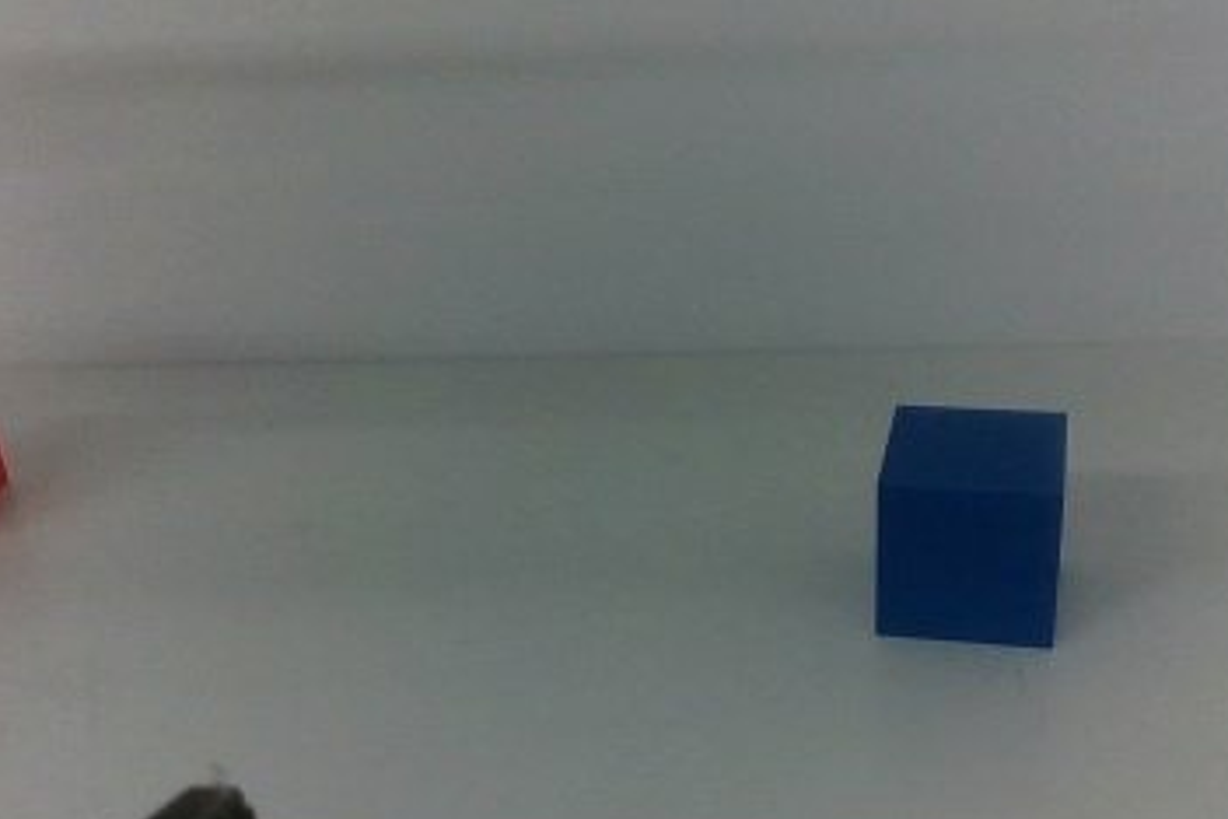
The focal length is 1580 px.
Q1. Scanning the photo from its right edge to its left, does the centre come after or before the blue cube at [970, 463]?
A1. after

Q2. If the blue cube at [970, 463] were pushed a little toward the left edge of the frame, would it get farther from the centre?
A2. no

